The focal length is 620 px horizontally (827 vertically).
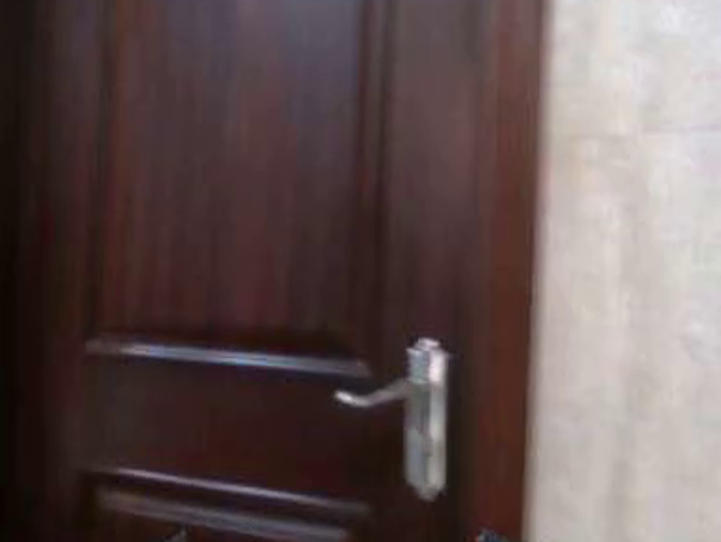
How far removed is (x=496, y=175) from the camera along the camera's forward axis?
2.231 ft

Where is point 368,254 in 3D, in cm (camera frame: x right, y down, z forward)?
(0.8, -1.5, 81.3)

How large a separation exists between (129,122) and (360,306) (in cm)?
40.2

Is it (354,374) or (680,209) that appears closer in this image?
(680,209)

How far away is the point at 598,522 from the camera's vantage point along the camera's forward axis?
0.641 metres

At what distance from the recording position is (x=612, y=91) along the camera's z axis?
0.682 metres

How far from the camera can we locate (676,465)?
63.2cm

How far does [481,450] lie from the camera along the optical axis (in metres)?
0.658

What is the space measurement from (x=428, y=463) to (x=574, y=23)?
0.406m

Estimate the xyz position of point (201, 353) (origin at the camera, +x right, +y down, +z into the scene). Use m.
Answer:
(-0.224, 0.086, 0.846)

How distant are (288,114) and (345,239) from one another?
0.503 feet

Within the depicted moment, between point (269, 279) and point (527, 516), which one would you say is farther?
point (269, 279)

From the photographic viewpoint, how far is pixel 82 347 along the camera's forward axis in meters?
0.878

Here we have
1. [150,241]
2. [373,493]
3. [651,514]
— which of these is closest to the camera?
[651,514]

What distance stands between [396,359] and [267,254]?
0.675ft

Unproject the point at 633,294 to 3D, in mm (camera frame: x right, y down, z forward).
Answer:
(277, 20, 657)

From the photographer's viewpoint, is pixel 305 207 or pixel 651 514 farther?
pixel 305 207

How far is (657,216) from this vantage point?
0.660 meters

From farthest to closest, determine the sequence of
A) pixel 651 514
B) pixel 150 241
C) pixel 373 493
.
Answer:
pixel 150 241 → pixel 373 493 → pixel 651 514

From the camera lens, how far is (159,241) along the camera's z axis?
871 mm

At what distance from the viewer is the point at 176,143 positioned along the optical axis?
2.881ft

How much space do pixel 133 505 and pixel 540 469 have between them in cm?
56.0

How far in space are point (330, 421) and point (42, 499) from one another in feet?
1.505
